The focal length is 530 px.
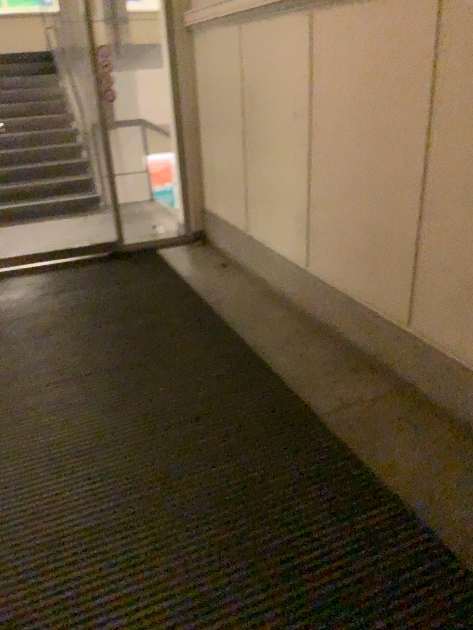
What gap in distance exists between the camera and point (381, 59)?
86.4 inches

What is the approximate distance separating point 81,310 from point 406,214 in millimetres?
2250

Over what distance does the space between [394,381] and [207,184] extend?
2.68m

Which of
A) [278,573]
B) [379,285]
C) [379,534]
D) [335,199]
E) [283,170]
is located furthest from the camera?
[283,170]

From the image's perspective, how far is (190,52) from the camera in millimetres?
4395

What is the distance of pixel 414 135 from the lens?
212cm

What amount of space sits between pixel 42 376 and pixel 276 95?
207cm

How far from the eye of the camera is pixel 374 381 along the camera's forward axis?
260cm

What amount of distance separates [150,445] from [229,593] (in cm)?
79

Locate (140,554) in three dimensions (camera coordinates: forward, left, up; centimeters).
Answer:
(174, 31, -81)

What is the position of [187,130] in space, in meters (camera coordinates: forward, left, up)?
(4.66, 0.43, 1.57)

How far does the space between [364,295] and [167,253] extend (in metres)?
2.30

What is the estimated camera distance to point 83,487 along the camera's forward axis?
79.7 inches

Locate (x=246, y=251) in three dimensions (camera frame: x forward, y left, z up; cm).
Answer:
(402, -8, 43)

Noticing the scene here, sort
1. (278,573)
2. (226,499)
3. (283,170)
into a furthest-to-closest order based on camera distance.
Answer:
1. (283,170)
2. (226,499)
3. (278,573)

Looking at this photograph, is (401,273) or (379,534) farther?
(401,273)

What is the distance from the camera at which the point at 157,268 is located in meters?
4.27

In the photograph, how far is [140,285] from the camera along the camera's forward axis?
12.9 ft

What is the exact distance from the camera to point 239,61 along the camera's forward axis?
137 inches

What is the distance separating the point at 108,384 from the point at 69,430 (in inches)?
15.4

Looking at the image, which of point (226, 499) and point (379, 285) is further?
point (379, 285)

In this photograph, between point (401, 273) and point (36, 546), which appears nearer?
point (36, 546)

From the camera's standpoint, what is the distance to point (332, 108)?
2.60m
